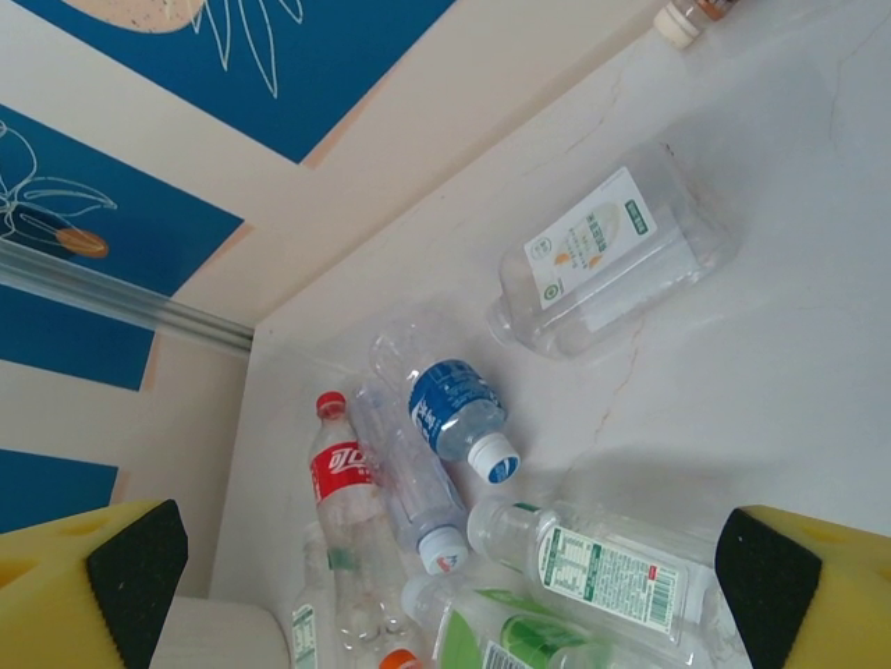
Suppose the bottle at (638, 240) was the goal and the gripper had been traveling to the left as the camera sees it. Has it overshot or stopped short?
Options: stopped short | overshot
overshot
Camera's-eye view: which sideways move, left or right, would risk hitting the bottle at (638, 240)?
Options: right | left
right
